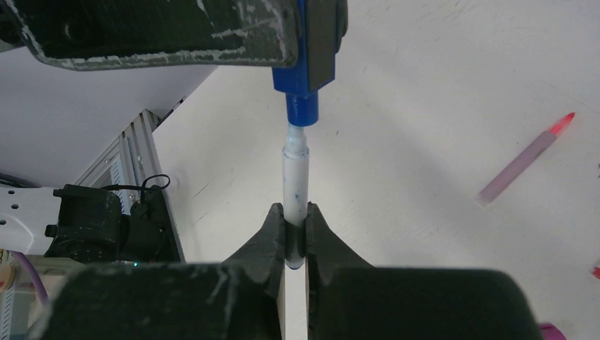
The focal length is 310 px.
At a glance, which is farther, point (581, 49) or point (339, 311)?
point (581, 49)

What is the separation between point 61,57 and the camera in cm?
8.6

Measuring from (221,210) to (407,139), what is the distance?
258mm

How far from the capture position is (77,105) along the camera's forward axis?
57.4 centimetres

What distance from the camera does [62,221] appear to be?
0.34 metres

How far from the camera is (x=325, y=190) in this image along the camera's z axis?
13.82 inches

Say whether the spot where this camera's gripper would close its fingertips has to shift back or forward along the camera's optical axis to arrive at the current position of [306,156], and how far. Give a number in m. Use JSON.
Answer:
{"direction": "back", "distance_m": 0.051}

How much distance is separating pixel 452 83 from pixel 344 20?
0.29 metres

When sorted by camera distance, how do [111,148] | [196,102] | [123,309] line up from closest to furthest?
[123,309], [196,102], [111,148]

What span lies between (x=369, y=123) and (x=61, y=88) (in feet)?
1.80

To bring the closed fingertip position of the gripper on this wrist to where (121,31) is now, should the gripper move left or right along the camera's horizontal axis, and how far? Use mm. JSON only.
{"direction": "left", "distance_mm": 48}

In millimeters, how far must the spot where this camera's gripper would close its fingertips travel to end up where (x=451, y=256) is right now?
185

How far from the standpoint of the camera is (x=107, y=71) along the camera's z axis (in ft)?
1.83

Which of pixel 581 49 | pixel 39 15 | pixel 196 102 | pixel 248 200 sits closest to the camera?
pixel 39 15

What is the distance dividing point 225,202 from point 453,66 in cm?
32.5

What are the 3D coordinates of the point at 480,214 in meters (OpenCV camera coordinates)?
(0.158, 0.037, 0.266)

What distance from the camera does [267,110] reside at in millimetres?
447

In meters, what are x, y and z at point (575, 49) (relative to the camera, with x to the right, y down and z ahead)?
(0.249, -0.111, 0.275)

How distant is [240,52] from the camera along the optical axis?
0.07m

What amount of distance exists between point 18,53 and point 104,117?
16.1 centimetres

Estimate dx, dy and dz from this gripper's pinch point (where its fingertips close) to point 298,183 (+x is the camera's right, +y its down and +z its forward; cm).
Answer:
(0.1, -1.4, -4.5)

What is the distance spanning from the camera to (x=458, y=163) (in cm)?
28.9

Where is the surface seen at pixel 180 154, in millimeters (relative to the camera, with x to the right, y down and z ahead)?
(-205, -30, 517)

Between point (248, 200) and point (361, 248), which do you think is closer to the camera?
point (361, 248)

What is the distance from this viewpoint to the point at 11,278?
2.106 feet

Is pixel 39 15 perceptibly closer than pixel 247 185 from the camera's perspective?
Yes

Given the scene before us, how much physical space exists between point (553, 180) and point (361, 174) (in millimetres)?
166
